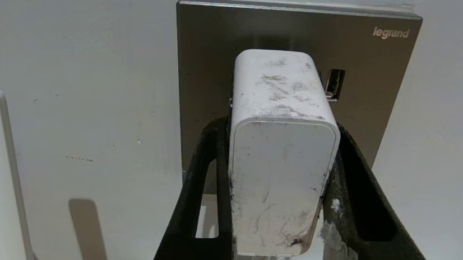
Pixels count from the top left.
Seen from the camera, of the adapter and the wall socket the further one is the wall socket.
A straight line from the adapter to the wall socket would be 5.9cm long.
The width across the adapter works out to 3.0cm.
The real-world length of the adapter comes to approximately 7.1cm.
